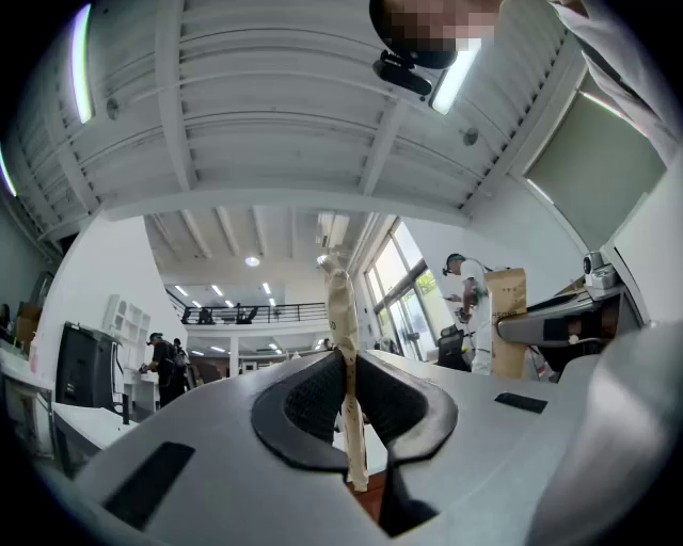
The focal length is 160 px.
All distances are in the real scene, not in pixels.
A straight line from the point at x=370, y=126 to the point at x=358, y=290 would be 5.88 m long.
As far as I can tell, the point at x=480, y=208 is 1.96 m from the camera.
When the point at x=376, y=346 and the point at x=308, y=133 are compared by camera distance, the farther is the point at x=376, y=346.
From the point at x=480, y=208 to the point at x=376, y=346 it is 4.65 m.
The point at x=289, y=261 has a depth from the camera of 6.76 m.
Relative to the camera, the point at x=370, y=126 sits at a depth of 1.14 m.
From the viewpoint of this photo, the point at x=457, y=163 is 1.53 m away.
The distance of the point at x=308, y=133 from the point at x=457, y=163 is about 1.77 m.
